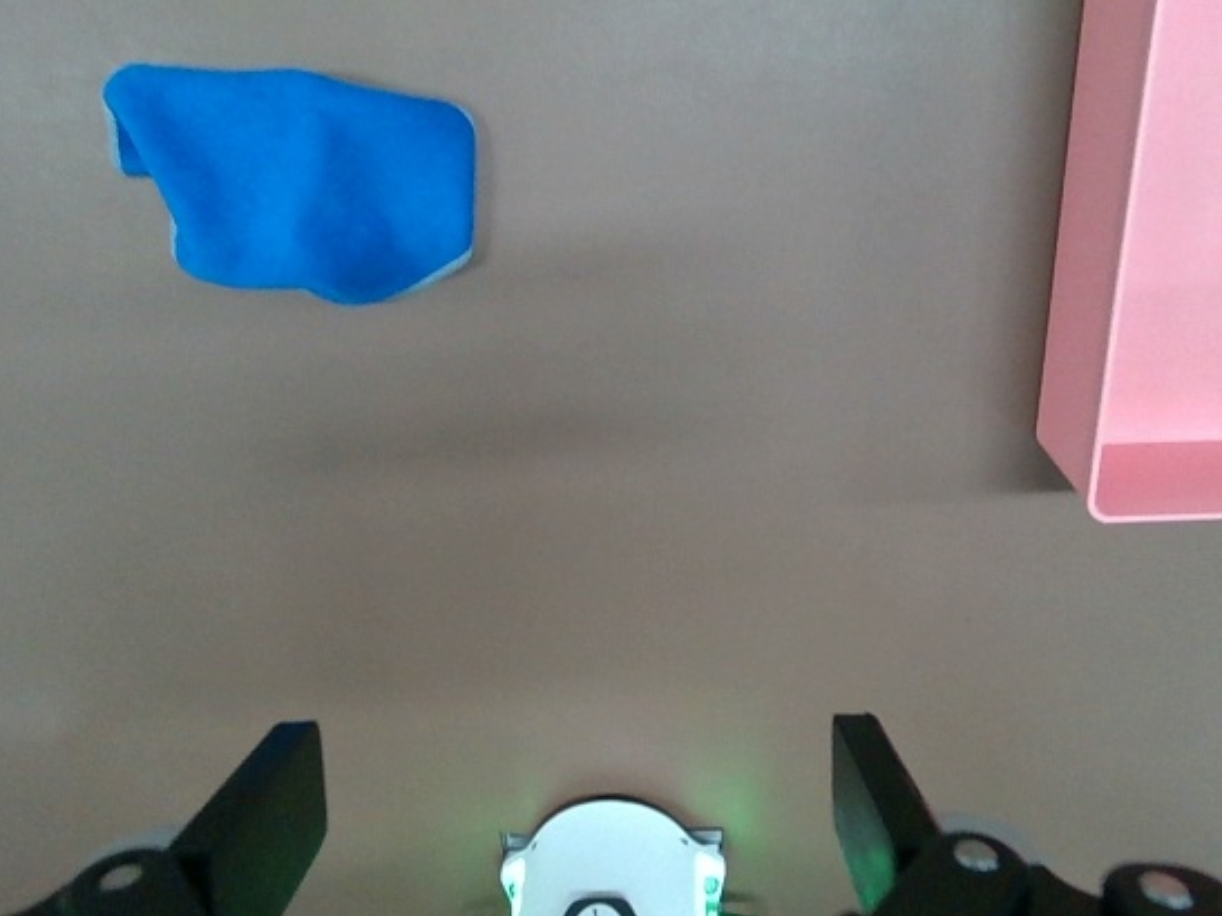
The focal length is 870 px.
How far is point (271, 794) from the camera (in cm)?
12.7
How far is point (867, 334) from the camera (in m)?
0.58
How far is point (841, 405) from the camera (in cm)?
59.3
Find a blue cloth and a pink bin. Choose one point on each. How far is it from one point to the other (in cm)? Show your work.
Blue cloth: at (325, 186), depth ≈ 52.9 cm
Pink bin: at (1198, 331), depth ≈ 56.5 cm
Difference across the image ≈ 56.8 cm
Depth difference = 56.5 - 52.9 = 3.6 cm
Total distance = sqrt(difference across the image^2 + depth difference^2) = sqrt(56.8^2 + 3.6^2) = 56.9 cm
